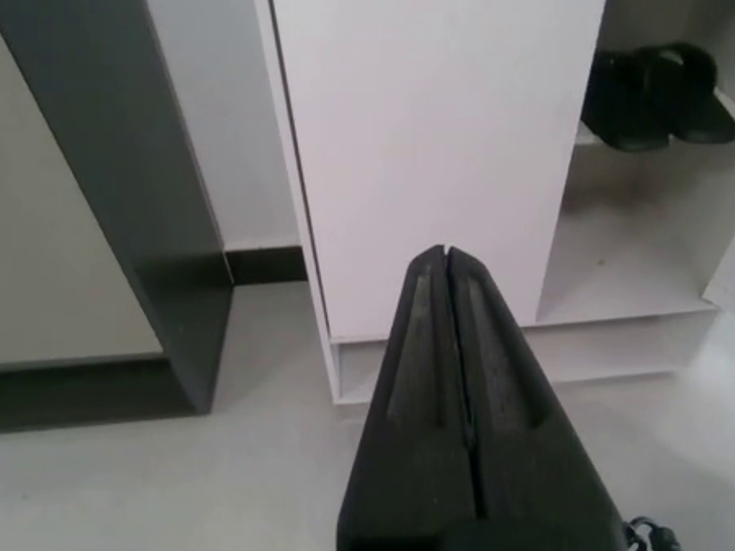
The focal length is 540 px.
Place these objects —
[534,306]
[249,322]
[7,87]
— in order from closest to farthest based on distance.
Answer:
[7,87] < [534,306] < [249,322]

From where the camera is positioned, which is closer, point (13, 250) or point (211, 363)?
point (13, 250)

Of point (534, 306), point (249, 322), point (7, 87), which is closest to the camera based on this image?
point (7, 87)

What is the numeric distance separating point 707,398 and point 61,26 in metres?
0.831

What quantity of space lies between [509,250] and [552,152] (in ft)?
0.375

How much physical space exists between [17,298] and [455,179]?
1.494ft

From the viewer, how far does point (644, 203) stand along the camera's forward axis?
0.747 m

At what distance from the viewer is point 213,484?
2.130 ft

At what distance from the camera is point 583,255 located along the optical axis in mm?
690

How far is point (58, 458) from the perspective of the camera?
27.05 inches

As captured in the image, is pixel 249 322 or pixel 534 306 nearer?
pixel 534 306

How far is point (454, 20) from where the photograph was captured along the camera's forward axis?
40.1 centimetres

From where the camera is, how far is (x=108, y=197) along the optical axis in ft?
1.703

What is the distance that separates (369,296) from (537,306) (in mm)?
193

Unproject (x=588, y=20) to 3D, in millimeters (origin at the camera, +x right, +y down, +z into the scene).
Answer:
(169, -195, 401)

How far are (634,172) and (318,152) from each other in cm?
52.6

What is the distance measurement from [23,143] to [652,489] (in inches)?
28.75

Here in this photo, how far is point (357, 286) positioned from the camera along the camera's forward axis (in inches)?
22.60

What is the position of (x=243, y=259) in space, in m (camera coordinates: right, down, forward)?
(-0.197, -0.026, 0.873)

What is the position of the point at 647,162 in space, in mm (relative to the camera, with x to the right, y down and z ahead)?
(405, -163, 748)

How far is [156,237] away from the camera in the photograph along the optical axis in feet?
2.015

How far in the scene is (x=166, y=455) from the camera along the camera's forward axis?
0.681m
